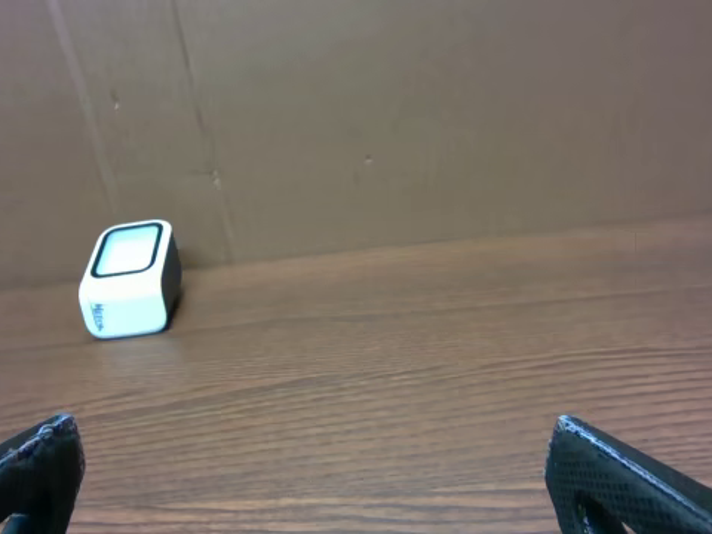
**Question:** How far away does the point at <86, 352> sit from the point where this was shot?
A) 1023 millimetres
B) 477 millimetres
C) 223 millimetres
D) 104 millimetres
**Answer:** B

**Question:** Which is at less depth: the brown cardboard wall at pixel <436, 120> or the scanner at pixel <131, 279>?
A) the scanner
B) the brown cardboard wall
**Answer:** A

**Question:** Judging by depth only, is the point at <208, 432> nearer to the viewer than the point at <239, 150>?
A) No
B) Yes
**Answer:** B

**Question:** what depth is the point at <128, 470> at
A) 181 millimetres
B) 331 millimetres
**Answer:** B

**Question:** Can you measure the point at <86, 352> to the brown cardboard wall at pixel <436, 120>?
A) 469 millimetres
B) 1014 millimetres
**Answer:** A

